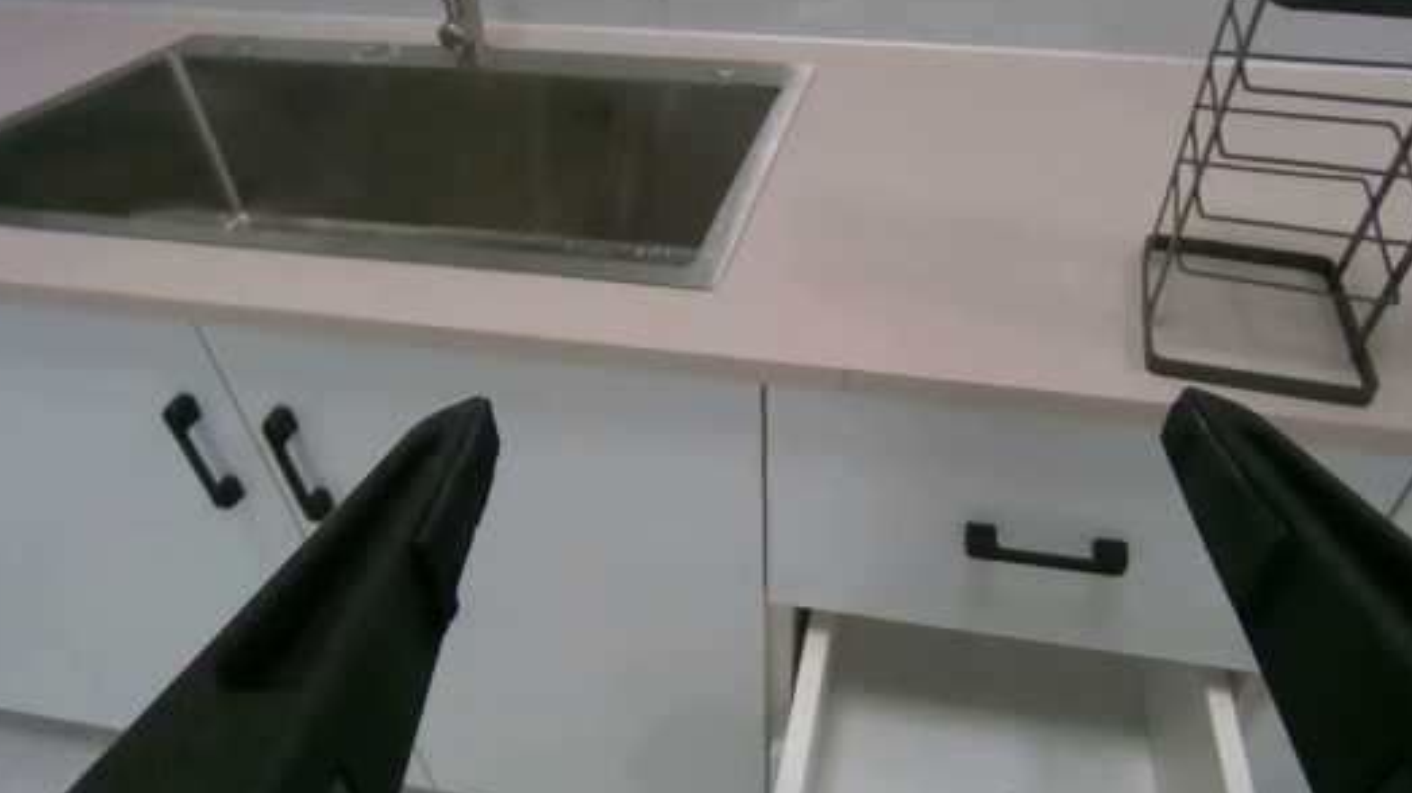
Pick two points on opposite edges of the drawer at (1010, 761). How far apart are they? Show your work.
Actual size ~ 31.9 cm
Opposite edges: (781, 761), (1243, 761)
Size in pixels = 1243 - 781 = 462 px
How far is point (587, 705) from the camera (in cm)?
78.6
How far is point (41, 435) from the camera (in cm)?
67.5
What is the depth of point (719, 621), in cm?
67.5
